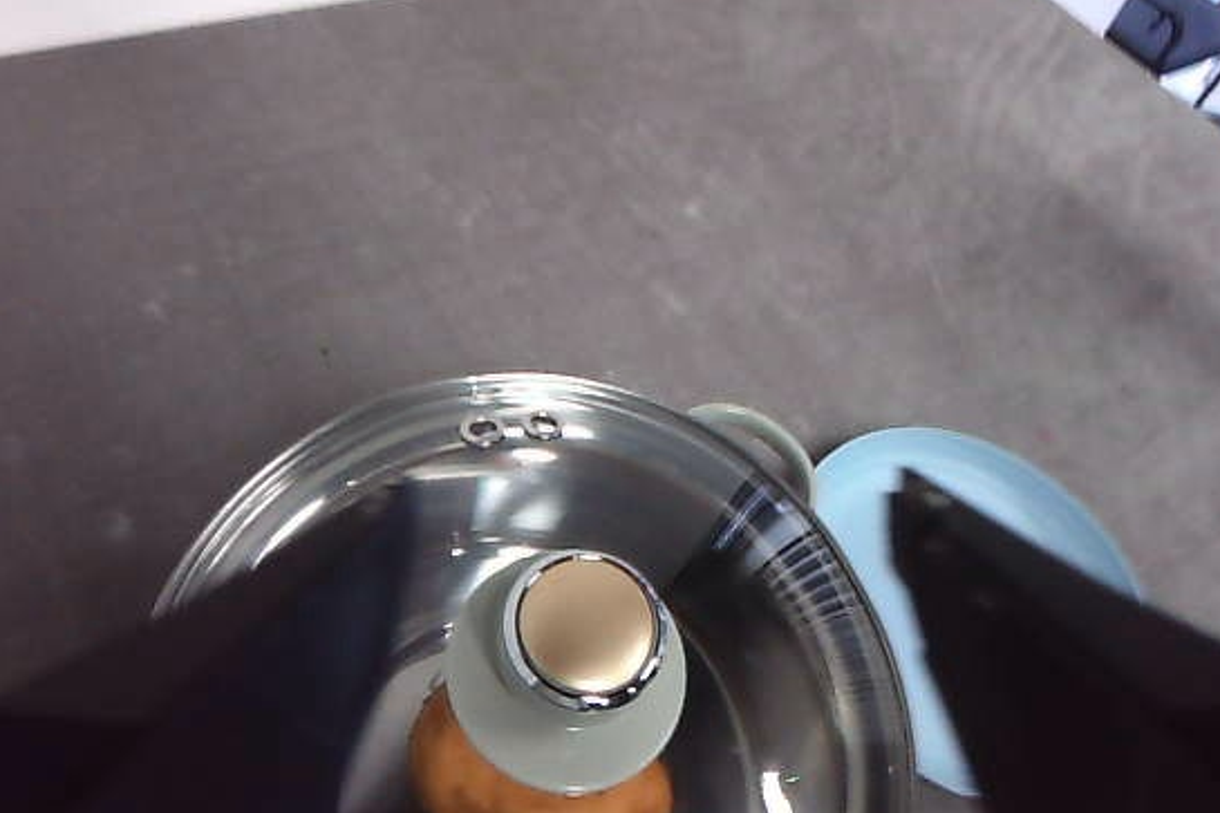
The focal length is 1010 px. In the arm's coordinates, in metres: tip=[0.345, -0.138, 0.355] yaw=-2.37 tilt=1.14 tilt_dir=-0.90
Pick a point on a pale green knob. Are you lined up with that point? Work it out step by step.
Pale green knob: at (571, 670)
Spot straight below the gripper: below the picture
Gap right in the picture ≈ 0.008 m
Gap up in the picture ≈ 0.044 m
Picture right, in the arm's axes = (cos(yaw), sin(yaw)) = (cos(-2.37), sin(-2.37)) = (-0.717, -0.697)
Picture up, in the arm's axes = (-sin(yaw), cos(yaw)) = (0.697, -0.717)
Move = gap right × picture right + gap up × picture up = 0.008 × (-0.717, -0.697) + 0.044 × (0.697, -0.717) = (0.025, -0.037) m
Target = tip + move = (0.345, -0.138) + (0.025, -0.037) = (0.370, -0.175) m
Distance to move = √(0.025² + (-0.037)²) = 0.045 m
Lined up (within 0.02 m)? 0.045 ≥ 0.02, so no
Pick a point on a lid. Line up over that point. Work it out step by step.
Lid: at (549, 525)
Spot straight below the gripper: below the picture
Gap right in the picture ≈ 0.007 m
Gap up in the picture ≈ 0.144 m
Picture right, in the arm's axes = (cos(yaw), sin(yaw)) = (cos(-2.37), sin(-2.37)) = (-0.717, -0.697)
Picture up, in the arm's axes = (-sin(yaw), cos(yaw)) = (0.697, -0.717)
Move = gap right × picture right + gap up × picture up = 0.007 × (-0.717, -0.697) + 0.144 × (0.697, -0.717) = (0.095, -0.108) m
Target = tip + move = (0.345, -0.138) + (0.095, -0.108) = (0.440, -0.246) m
Distance to move = √(0.095² + (-0.108)²) = 0.144 m
Lined up before the move (within 0.02 m)? 0.144 ≥ 0.02, so no
